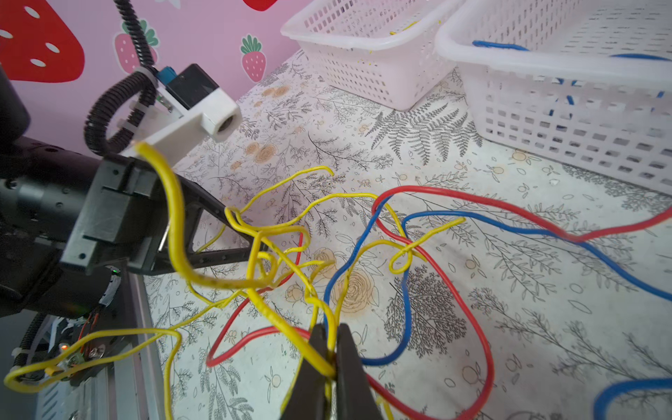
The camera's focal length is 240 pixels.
Measure pixel <524, 286> to pixel <572, 405>, straight line. I need it in inches. Number only. Answer: 2.5
Measure pixel <292, 295> to pixel <480, 383>, straight line. I need it in inches. Number only. Answer: 6.2
Measure pixel <153, 86> to pixel <113, 33>, straight line. I need it in inches. Number only. Answer: 16.7
